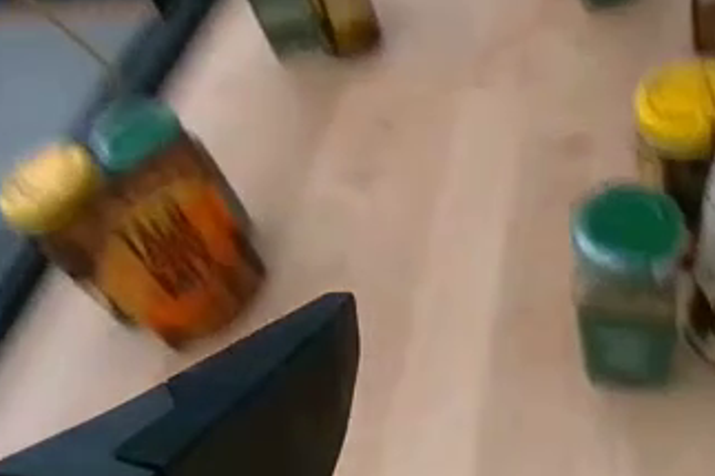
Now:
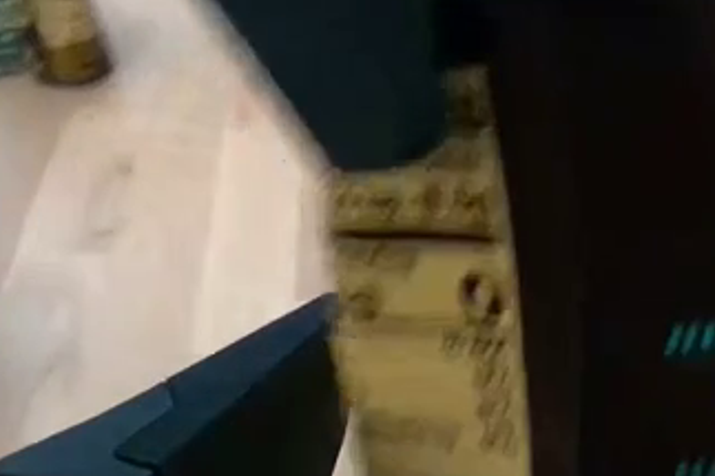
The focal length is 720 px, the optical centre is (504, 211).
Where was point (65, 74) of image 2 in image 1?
[345, 50]
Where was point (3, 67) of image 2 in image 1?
[302, 46]
